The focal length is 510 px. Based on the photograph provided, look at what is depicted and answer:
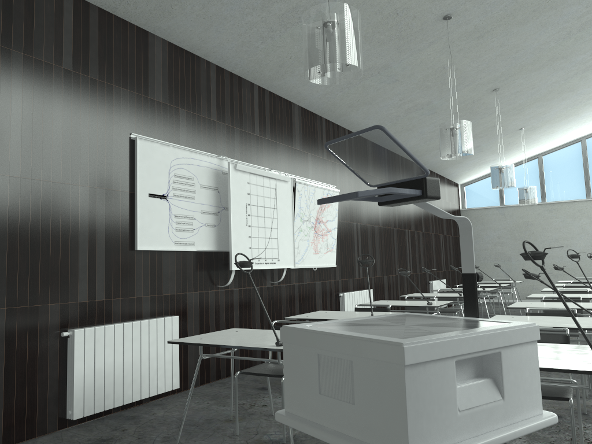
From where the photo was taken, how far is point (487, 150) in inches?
460

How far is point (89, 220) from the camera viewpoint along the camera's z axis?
12.9ft

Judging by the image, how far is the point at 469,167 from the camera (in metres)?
12.8

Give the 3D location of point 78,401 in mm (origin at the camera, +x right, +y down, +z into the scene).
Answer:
(-1554, 1285, 3670)

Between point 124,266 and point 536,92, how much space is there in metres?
7.82

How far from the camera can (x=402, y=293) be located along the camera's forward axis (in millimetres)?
9679

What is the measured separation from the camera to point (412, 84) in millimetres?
7275

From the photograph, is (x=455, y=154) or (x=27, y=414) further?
(x=455, y=154)

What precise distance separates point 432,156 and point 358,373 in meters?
10.2

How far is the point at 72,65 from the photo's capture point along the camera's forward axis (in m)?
3.94

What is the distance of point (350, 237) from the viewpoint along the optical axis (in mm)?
7902

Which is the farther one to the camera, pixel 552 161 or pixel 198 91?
pixel 552 161

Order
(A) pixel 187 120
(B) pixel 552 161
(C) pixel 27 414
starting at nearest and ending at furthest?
1. (C) pixel 27 414
2. (A) pixel 187 120
3. (B) pixel 552 161

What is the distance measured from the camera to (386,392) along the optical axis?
4.00 feet

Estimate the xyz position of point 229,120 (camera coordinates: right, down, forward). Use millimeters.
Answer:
(-719, -1101, 5566)

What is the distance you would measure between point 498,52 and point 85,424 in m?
6.65

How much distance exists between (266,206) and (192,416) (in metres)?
2.43

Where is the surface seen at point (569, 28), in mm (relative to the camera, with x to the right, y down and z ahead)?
(3697, -2625, 6939)

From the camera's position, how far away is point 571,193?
13.0 meters

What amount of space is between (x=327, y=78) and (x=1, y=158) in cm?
221

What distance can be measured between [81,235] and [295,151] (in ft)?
11.2

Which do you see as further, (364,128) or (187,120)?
(364,128)

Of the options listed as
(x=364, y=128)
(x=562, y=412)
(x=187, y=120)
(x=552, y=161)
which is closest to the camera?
(x=562, y=412)
